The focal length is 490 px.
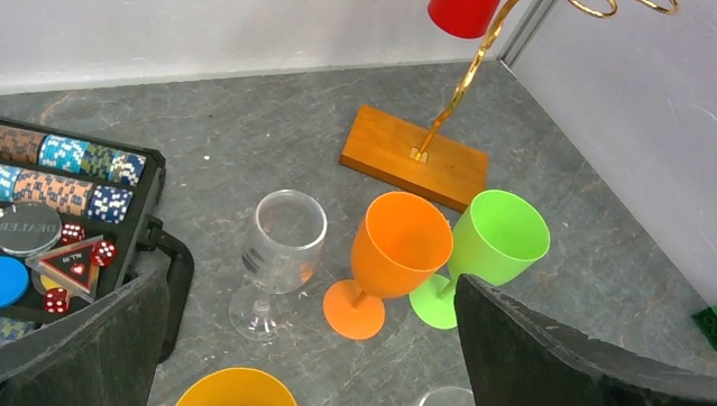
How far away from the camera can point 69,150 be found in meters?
0.49

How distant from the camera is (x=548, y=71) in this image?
3.186 feet

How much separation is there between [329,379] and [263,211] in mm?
214

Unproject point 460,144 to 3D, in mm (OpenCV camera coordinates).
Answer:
(154, -89, 762)

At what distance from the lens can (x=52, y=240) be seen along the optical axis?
430 mm

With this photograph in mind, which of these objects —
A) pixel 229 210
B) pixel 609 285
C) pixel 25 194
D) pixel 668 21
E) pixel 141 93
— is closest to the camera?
pixel 25 194

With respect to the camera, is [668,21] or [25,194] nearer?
[25,194]

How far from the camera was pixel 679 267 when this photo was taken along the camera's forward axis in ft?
2.58

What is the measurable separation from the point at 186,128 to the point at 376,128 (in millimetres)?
270

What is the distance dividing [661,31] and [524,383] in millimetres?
865

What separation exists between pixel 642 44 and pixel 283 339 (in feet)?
2.40

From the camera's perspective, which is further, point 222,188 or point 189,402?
point 222,188

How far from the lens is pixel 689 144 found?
779 millimetres

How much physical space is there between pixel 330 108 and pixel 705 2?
55.2 cm

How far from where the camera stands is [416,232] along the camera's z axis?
47.4cm

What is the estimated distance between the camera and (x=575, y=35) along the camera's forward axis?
2.995 ft

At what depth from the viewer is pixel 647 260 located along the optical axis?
767 mm

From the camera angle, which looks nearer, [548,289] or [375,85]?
[548,289]

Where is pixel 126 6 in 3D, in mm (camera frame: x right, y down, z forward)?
(-297, -251, 605)

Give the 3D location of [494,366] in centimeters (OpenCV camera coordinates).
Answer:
(3.2, 3.9, 11.7)

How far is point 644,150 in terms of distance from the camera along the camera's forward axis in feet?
2.74

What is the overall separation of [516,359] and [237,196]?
53.1cm

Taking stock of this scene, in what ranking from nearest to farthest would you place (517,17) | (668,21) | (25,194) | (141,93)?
(25,194), (141,93), (668,21), (517,17)
